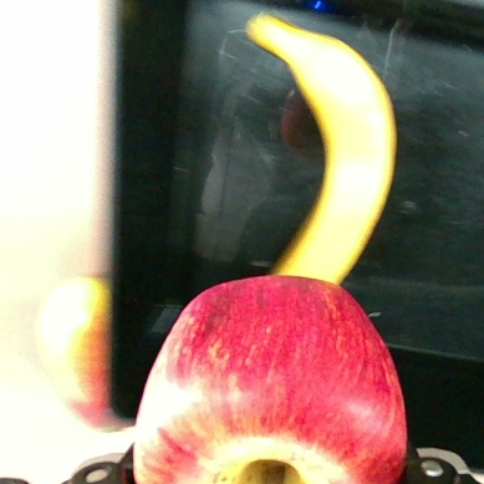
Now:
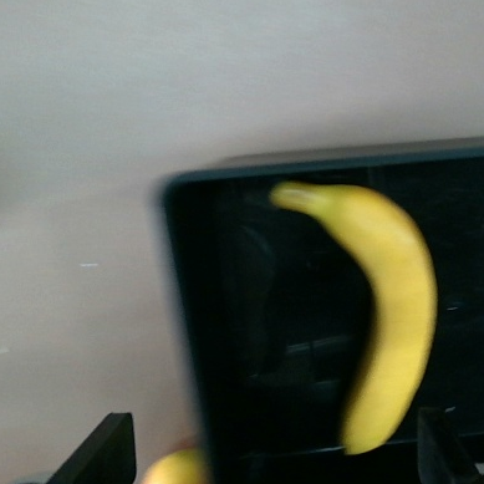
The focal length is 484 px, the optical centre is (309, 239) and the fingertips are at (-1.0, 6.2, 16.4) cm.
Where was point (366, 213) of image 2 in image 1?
[341, 71]
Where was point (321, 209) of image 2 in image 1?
[298, 55]
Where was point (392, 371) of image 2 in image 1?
[327, 244]
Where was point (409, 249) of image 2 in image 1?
[375, 121]
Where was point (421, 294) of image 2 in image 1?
[375, 172]
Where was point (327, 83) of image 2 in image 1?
out of view
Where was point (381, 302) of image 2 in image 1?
[333, 173]
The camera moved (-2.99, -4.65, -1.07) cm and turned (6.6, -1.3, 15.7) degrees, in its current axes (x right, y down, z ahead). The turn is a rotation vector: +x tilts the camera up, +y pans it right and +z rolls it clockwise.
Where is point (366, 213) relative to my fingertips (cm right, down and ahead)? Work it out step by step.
Match in image 1: (341, 71)
Lens distortion: small
Corrected for the turn = (341, 71) rotated by (-6.6, 1.3, -15.7) degrees = (313, 127)
Shift in y = 127 - 213 = -86 px
Pixels from centre = 127 - 239 = -112 px
Depth = (focal length * move down - pixels from centre * move ahead) / shift = (484 * (-4.65) - (-112) * (-1.07)) / (-86) = (-2250.6 - 119.84) / (-86) = -2370.44 / (-86) = 27.6 cm
Right of the camera = (x - centre x) * depth / focal length = (366 - 309) * 27.6 / 484 = 3.3 cm
Down from the camera = (y - centre y) * depth / focal length = (213 - 239) * 27.6 / 484 = -1.5 cm
Offset = (right, down, depth) - fingertips = (3.3, -1.5, 27.6) - (-1.0, 6.2, 16.4) = (4.3, -7.7, 11.2) cm
Between the fingers? no
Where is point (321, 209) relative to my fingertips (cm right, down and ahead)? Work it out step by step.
Match in image 1: (298, 55)
Lens distortion: small
Corrected for the turn = (298, 55) rotated by (-6.6, 1.3, -15.7) degrees = (269, 124)
Shift in y = 124 - 209 = -85 px
Pixels from centre = 124 - 239 = -115 px
Depth = (focal length * move down - pixels from centre * move ahead) / shift = (484 * (-4.65) - (-115) * (-1.07)) / (-85) = (-2250.6 - 123.05) / (-85) = -2373.65 / (-85) = 27.9 cm
Right of the camera = (x - centre x) * depth / focal length = (321 - 309) * 27.9 / 484 = 0.7 cm
Down from the camera = (y - centre y) * depth / focal length = (209 - 239) * 27.9 / 484 = -1.7 cm
Offset = (right, down, depth) - fingertips = (0.7, -1.7, 27.9) - (-1.0, 6.2, 16.4) = (1.7, -7.9, 11.5) cm
Between the fingers? no
